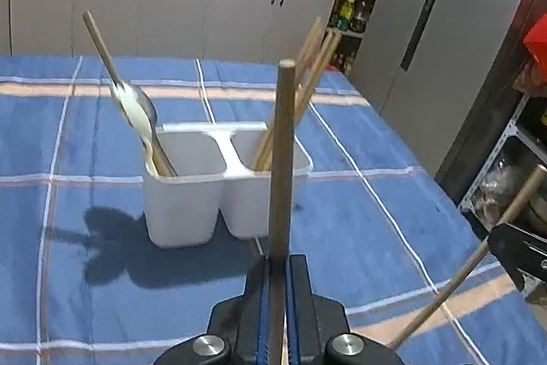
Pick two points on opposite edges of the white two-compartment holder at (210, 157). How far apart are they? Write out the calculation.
True size ≈ 11.2 cm
Edge pixels: (203, 123), (209, 239)
Size in the image = √((209 - 203)² + (239 - 123)²) = 116 px
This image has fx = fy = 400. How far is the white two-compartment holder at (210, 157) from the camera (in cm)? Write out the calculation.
Distance = focal length · true size / size in the image = 400 · 11.2 / 116 = 38.6 cm
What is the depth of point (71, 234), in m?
0.34
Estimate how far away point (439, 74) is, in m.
1.63
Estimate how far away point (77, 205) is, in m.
0.37
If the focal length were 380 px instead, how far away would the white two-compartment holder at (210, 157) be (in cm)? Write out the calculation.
Distance = focal length · true size / size in the image = 380 · 11.2 / 116 = 36.7 cm
